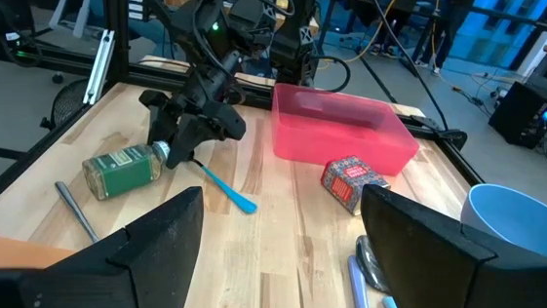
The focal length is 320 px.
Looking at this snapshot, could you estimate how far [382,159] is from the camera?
560 mm

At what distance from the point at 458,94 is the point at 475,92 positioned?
0.234m

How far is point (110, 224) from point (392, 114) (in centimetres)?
55.4

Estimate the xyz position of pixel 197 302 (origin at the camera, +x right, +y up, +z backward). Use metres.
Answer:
(-0.076, -0.148, -0.314)

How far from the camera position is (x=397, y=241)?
0.093 meters

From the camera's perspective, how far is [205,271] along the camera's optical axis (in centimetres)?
34.4

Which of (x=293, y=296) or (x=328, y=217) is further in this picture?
(x=328, y=217)

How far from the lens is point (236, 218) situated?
418 millimetres

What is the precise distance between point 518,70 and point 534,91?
2322mm

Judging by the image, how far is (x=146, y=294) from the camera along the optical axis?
0.065 m

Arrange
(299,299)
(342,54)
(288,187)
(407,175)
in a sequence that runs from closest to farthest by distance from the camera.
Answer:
(299,299) → (288,187) → (407,175) → (342,54)

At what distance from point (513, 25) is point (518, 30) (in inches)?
4.02

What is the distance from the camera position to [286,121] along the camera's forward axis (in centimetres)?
66.2

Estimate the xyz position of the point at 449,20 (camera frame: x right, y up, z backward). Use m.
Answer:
(2.014, 1.530, -3.677)

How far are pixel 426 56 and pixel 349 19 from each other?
109.7 centimetres

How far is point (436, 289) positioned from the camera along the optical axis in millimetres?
77

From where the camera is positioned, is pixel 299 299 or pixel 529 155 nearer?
pixel 299 299

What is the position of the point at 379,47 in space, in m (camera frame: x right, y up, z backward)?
(1.480, 1.493, -4.457)

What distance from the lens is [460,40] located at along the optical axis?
4.659 m

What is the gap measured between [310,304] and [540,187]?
2889 millimetres

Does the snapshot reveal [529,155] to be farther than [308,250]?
Yes

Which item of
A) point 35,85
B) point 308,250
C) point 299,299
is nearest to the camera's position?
point 299,299

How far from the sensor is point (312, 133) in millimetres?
519
